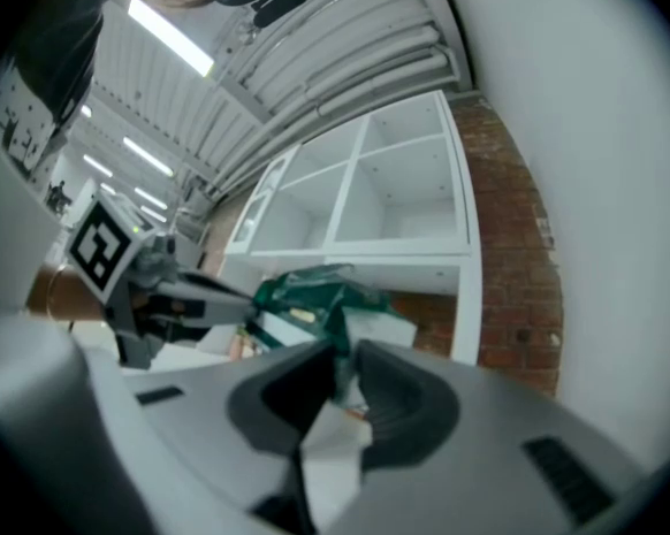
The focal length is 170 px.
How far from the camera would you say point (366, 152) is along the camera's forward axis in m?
0.505

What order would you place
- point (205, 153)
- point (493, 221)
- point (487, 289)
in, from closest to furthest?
point (487, 289), point (493, 221), point (205, 153)

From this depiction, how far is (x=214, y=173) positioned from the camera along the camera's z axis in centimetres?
265.4

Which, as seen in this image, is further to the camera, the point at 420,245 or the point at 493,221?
the point at 493,221

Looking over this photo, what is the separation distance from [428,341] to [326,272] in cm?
48.2

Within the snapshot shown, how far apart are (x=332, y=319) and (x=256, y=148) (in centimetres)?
255.6

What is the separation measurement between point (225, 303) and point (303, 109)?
2.036 m

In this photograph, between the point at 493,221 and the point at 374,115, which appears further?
the point at 374,115

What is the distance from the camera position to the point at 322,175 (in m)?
0.574

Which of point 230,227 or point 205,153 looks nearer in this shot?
point 230,227

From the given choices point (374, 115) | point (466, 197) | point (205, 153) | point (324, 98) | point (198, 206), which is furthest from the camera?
point (198, 206)

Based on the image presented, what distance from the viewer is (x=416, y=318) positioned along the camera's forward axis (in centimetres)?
51.3

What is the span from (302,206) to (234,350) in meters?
0.830

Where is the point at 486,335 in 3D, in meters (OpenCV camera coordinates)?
(0.419, 0.198, 0.374)

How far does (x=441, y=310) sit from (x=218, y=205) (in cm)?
431.2

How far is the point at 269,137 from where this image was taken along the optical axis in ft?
5.122

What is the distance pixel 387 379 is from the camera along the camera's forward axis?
83mm

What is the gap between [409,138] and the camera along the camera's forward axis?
1.935 feet

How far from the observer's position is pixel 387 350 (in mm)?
92

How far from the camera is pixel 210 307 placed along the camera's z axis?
0.142 meters

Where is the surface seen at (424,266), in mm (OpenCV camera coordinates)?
(147, -1, 266)

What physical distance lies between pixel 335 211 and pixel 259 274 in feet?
2.374

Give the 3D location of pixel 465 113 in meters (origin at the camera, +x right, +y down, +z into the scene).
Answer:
(0.751, -0.888, 0.628)
